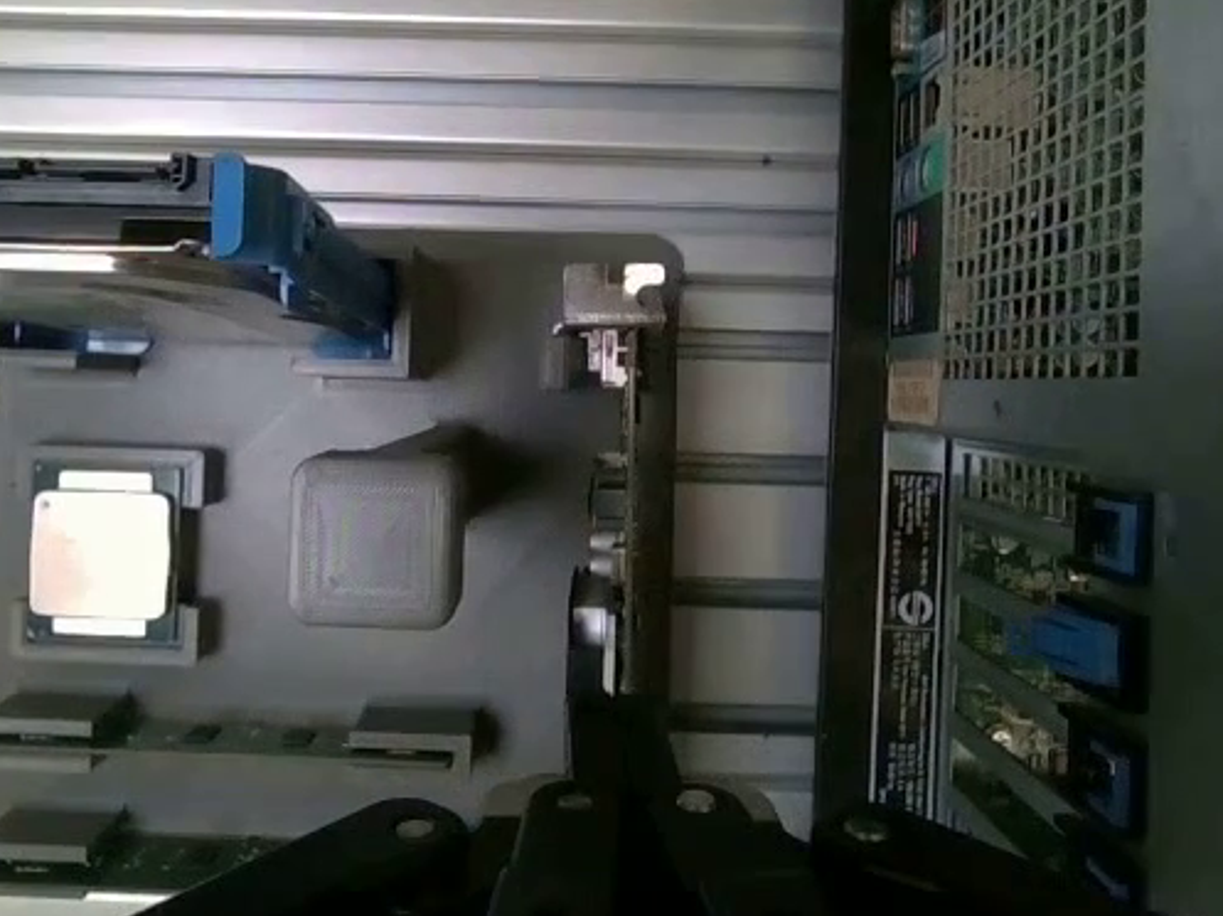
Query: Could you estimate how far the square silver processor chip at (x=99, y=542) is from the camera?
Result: Around 11.4 inches.
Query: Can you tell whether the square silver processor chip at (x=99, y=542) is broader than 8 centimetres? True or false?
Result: False.
